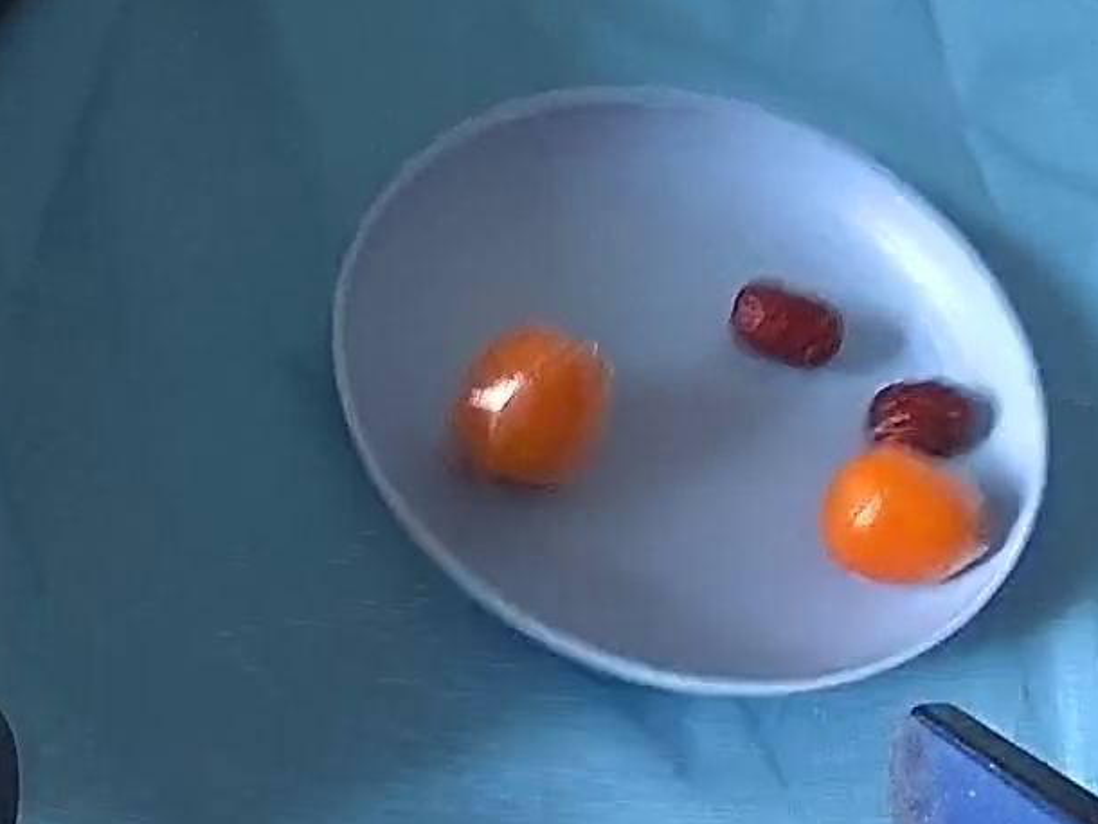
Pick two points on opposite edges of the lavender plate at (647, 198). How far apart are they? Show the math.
True size ≈ 19.6 cm
Opposite edges: (353, 241), (1025, 547)
Size in pixels = √((1025 − 353)² + (547 − 241)²) = 738 px
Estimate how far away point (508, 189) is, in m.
0.386
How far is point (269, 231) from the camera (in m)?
0.387
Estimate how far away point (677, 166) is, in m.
0.403
